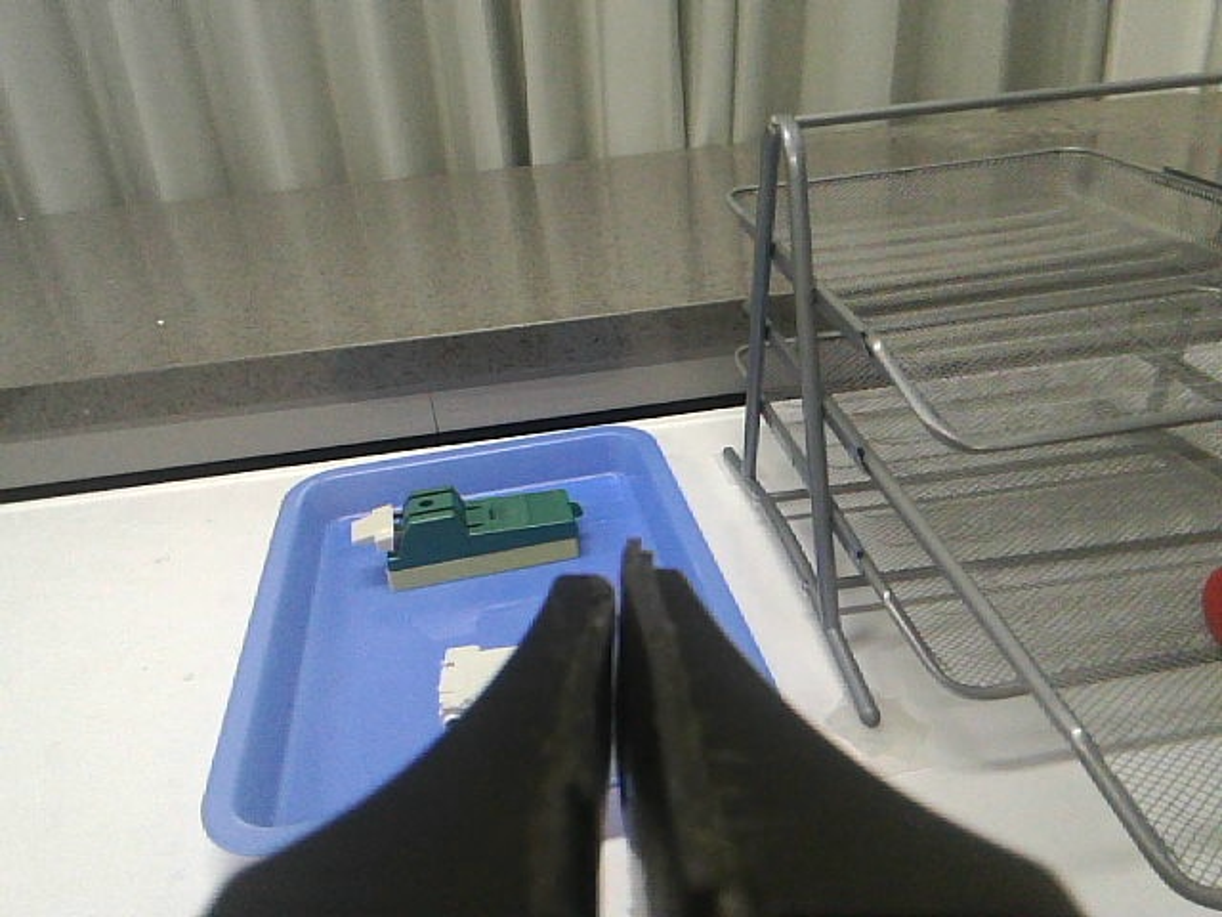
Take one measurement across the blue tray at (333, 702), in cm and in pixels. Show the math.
Actual size: about 26.4 cm
Edges: (233, 685), (692, 518)
Size in pixels = sqrt((692 - 233)^2 + (685 - 518)^2) = 488 px
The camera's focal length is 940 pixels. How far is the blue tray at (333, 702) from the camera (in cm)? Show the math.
Depth = focal length * actual size / size in pixels = 940 * 26.4 / 488 = 50.9 cm
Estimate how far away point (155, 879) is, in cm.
40.9
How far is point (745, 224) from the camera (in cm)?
58.2
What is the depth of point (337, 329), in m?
0.713
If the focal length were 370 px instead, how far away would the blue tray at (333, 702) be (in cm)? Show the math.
Depth = focal length * actual size / size in pixels = 370 * 26.4 / 488 = 20.0 cm
